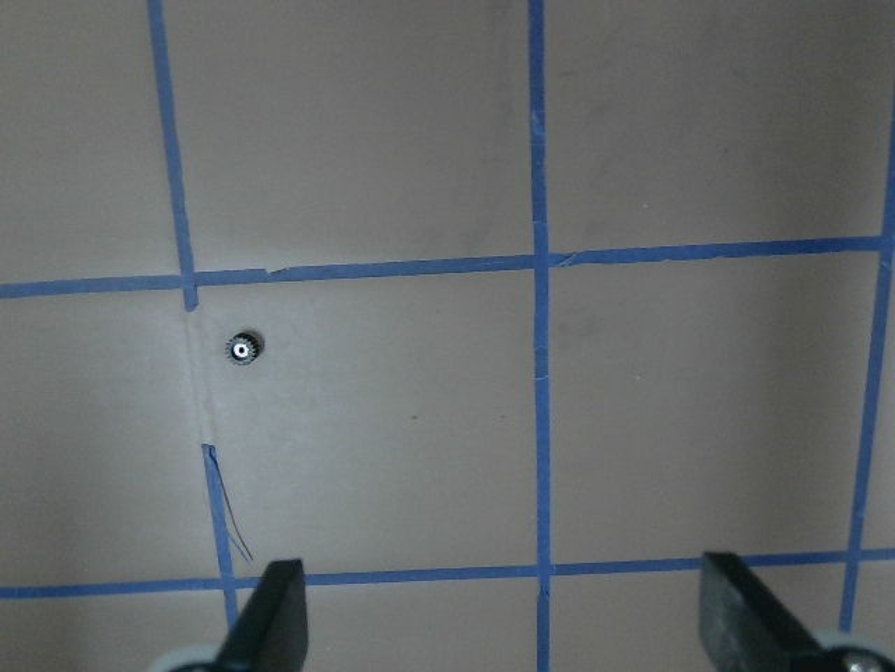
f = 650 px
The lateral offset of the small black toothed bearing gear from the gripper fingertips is 156 millimeters left.
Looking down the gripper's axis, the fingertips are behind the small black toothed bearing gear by 301 millimeters.
